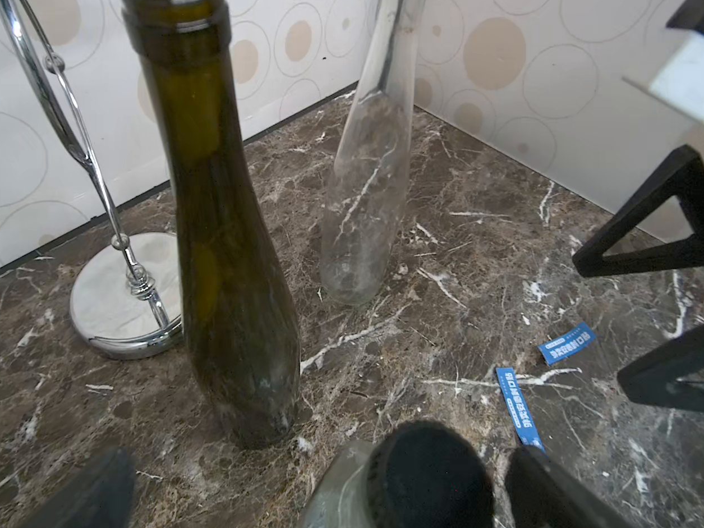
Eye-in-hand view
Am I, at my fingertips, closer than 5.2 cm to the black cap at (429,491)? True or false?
True.
